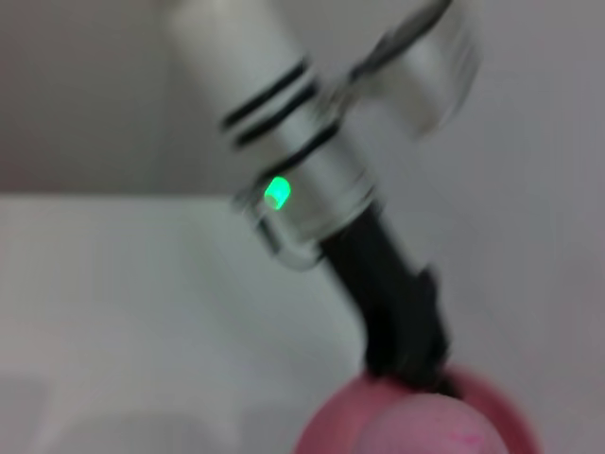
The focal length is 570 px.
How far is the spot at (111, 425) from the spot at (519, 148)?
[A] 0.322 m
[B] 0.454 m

B

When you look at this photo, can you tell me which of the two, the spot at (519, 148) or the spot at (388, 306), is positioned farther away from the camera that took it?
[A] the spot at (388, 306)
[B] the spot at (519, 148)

B

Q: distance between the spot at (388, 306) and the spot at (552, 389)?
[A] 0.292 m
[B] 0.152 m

A

